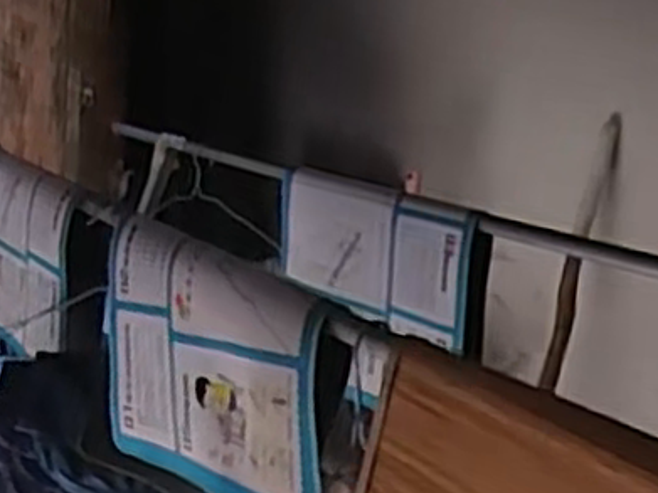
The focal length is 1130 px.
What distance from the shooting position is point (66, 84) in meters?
2.273

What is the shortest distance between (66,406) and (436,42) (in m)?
1.236

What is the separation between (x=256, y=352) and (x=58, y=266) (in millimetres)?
498

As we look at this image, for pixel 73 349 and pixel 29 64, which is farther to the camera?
pixel 29 64

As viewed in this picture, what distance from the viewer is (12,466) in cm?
133.9

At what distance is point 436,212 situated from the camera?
1510mm

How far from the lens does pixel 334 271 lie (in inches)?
65.57

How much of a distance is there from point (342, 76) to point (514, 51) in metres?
0.457

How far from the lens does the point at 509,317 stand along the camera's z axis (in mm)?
2248

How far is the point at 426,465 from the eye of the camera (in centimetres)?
82.9

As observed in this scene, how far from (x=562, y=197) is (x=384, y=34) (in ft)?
1.750

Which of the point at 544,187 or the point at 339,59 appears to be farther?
the point at 339,59

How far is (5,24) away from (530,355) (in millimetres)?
1284

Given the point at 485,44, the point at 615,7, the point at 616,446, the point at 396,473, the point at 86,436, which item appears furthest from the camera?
the point at 485,44

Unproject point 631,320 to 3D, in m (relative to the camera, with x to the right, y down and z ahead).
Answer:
(0.491, 0.121, 1.979)

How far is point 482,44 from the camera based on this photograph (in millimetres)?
2204

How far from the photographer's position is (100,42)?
2.214 m

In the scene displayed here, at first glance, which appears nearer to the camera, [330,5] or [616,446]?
[616,446]

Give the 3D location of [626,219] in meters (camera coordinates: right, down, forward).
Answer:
(0.499, -0.047, 2.040)

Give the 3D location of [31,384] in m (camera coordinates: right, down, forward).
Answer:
(-0.354, 0.166, 1.325)

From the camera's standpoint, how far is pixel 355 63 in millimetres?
2455

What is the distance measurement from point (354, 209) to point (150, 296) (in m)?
0.508

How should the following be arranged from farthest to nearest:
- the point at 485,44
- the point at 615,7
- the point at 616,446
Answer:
the point at 485,44 → the point at 615,7 → the point at 616,446
